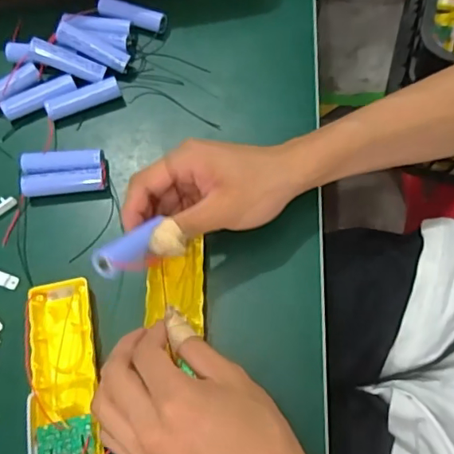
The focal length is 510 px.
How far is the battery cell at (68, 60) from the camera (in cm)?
45.1
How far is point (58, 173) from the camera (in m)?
0.410
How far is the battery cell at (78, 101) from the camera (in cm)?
44.9
